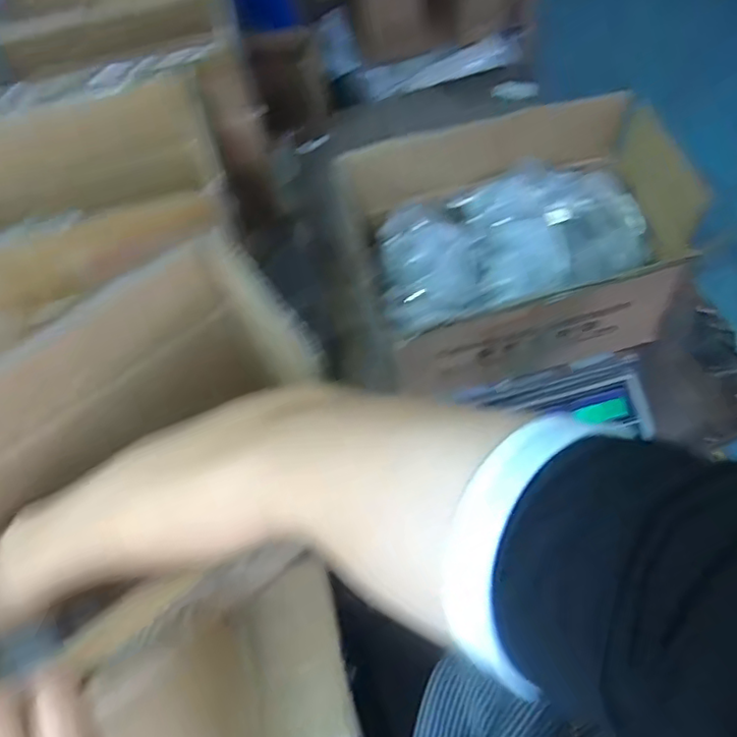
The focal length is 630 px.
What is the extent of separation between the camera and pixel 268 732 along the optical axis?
1.611 ft

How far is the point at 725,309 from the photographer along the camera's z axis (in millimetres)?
1713

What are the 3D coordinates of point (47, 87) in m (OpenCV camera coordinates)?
(-0.271, -0.240, 0.544)

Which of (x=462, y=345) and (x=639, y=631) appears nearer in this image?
(x=639, y=631)

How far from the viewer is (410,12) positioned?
1571 millimetres

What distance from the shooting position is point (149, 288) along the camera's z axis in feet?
1.429

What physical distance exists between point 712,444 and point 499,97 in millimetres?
743

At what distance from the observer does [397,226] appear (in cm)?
62.2

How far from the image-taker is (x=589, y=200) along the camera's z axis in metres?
0.625

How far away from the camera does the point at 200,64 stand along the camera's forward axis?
0.517m

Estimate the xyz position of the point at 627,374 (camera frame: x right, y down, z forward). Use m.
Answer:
(0.298, 0.006, 0.705)

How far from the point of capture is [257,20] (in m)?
1.323

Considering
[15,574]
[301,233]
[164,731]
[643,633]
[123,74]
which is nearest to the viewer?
[643,633]

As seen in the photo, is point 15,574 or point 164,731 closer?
point 15,574

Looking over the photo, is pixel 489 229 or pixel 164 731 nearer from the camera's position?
pixel 164 731

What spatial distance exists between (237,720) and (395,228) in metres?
0.440

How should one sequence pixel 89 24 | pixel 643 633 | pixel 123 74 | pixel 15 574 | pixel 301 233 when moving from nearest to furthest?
pixel 643 633, pixel 15 574, pixel 123 74, pixel 89 24, pixel 301 233

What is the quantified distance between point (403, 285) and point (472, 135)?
0.171m

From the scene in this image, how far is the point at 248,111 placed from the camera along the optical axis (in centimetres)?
62.4

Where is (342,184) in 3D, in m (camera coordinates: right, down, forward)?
(-0.025, -0.187, 0.634)

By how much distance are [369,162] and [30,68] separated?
0.342 meters

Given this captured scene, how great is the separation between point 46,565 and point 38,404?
113mm

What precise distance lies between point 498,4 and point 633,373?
4.233 feet
